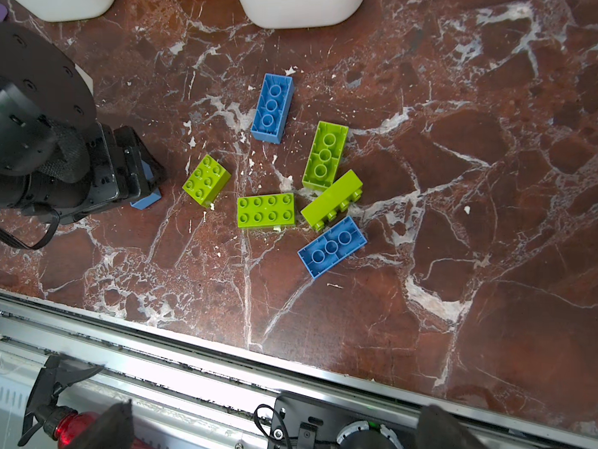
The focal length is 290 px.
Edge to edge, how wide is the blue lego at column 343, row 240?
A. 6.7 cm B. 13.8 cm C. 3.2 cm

C

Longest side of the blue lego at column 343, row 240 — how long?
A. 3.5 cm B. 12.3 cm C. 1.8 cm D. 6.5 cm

D

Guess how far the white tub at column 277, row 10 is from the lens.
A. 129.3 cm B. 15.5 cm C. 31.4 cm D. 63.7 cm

C

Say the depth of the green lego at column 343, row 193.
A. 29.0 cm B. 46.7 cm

A

